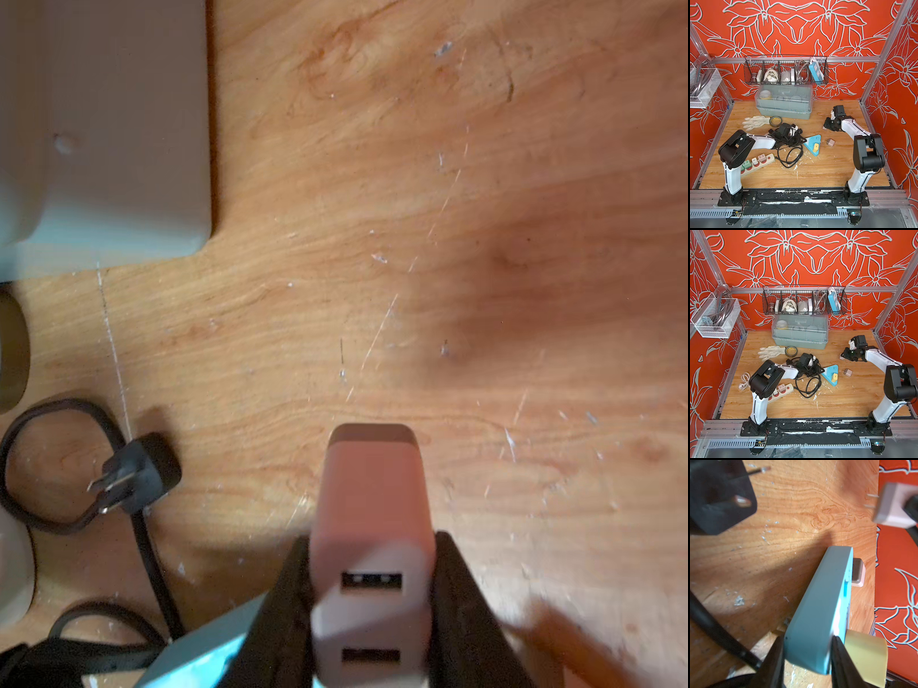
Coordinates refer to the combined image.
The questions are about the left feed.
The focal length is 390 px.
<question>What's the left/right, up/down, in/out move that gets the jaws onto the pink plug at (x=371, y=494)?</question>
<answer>Left by 0.1 centimeters / up by 2.5 centimeters / back by 0.5 centimeters.</answer>
